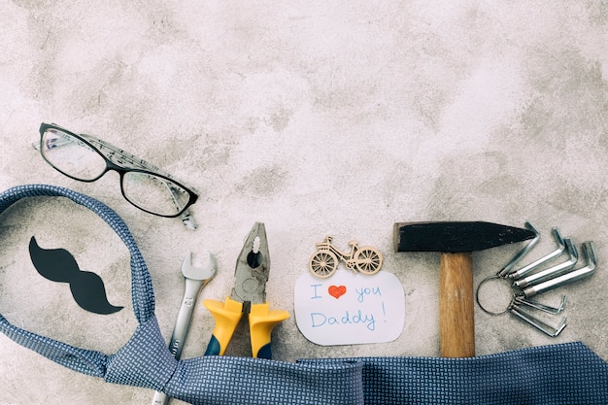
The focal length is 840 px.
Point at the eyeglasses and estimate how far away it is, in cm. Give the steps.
Pixel: (128, 167)
Opposite edges: (41, 136), (188, 206)
Span in the image = sqrt((188 - 41)^2 + (206 - 136)^2) = 163 px
Real span: about 13.0 cm
Distance = focal length * real span / span in the image = 840 * 13.0 / 163 = 67.0 cm
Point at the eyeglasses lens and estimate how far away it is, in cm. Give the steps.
Pixel: (154, 193)
Opposite edges: (122, 182), (185, 204)
Span in the image = sqrt((185 - 122)^2 + (204 - 182)^2) = 67 px
Real span: about 5.3 cm
Distance = focal length * real span / span in the image = 840 * 5.3 / 67 = 66.4 cm
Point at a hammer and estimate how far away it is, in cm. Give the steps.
Pixel: (456, 271)
Opposite edges: (455, 221), (457, 356)
Span in the image = sqrt((457 - 455)^2 + (356 - 221)^2) = 135 px
Real span: about 10.4 cm
Distance = focal length * real span / span in the image = 840 * 10.4 / 135 = 64.7 cm
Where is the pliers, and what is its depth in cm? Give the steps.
Pixel: (247, 300)
Opposite edges: (221, 354), (261, 223)
Span in the image = sqrt((261 - 221)^2 + (354 - 223)^2) = 137 px
Real span: about 10.4 cm
Distance = focal length * real span / span in the image = 840 * 10.4 / 137 = 63.8 cm
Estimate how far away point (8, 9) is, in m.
0.672
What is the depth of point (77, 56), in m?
0.672
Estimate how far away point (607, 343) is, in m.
0.683
